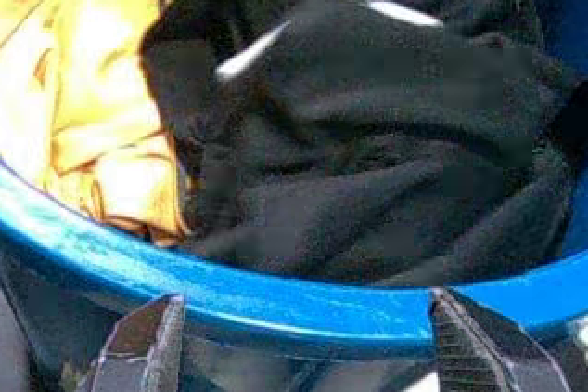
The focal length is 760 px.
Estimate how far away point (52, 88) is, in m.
0.29
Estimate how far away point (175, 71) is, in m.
0.31
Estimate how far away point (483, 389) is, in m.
0.09
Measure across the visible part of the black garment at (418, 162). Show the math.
Actual size ≈ 14.2 cm
Endpoints: (212, 112), (570, 200)
Size in the image = √((570 − 212)² + (200 − 112)²) = 369 px
